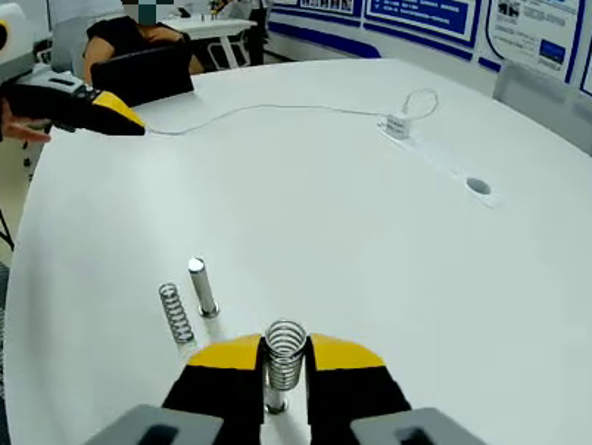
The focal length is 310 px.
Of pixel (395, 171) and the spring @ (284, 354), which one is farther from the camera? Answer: pixel (395, 171)
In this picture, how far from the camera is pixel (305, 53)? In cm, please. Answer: ~347.0 cm
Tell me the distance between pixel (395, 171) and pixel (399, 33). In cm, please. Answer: ~245.0 cm
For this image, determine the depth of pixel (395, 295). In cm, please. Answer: ~25.6 cm
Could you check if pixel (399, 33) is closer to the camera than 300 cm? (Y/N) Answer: Y
